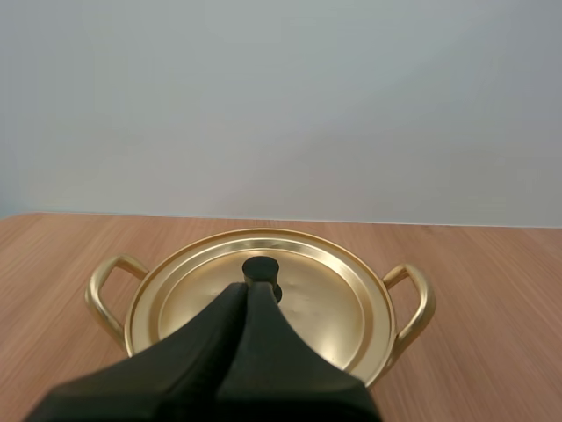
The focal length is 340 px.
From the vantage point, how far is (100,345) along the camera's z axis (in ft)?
0.89

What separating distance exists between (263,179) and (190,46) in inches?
6.63

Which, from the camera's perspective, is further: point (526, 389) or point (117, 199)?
point (117, 199)

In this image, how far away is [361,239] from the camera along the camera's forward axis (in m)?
0.42

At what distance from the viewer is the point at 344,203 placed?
0.45 meters

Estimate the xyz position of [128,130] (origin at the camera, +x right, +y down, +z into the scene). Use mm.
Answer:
(-186, -93, 398)

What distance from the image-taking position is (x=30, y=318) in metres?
0.29

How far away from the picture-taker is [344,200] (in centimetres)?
44.3

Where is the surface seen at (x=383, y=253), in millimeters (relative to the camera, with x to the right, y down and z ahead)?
(112, 50, 399)

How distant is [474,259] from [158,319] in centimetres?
34.9

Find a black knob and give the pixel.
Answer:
(261, 272)

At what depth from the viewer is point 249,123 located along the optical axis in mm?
393

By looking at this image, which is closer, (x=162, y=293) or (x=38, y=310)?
(x=162, y=293)

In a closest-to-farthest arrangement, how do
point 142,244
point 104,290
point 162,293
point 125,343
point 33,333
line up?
point 125,343
point 162,293
point 33,333
point 104,290
point 142,244

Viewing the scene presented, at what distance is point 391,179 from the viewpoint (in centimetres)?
42.8

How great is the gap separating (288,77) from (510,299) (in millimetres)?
322

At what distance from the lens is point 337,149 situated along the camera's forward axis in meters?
0.41

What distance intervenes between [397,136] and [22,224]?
474 mm
